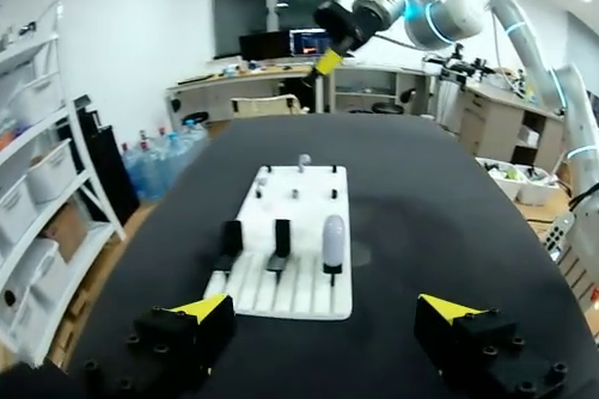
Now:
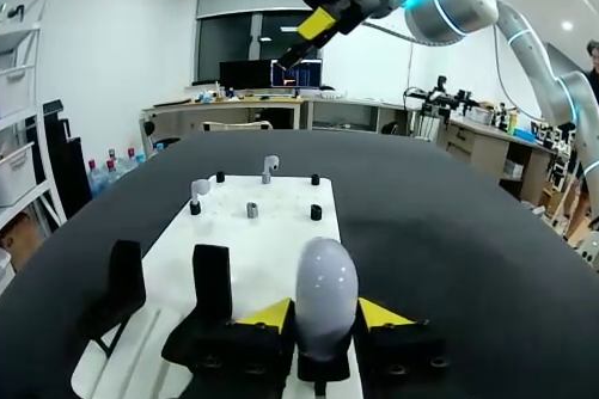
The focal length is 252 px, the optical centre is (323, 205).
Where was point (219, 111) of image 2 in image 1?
[243, 84]
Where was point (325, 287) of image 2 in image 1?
[333, 236]
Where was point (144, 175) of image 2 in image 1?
[205, 166]
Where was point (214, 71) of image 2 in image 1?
[234, 44]
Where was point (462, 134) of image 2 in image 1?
[477, 101]
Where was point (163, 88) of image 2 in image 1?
[183, 65]
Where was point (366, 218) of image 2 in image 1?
[367, 195]
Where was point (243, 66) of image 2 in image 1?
[262, 37]
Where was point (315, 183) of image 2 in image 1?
[334, 171]
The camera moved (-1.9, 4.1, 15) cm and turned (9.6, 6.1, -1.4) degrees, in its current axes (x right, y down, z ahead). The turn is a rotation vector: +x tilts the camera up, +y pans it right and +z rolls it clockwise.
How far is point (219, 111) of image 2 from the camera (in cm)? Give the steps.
In image 1: (243, 84)
Lens distortion: too large to triangulate
Estimated depth ≈ 252.4 cm
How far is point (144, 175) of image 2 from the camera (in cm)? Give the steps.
In image 1: (205, 166)
Lens distortion: too large to triangulate
Estimated depth ≈ 33.2 cm
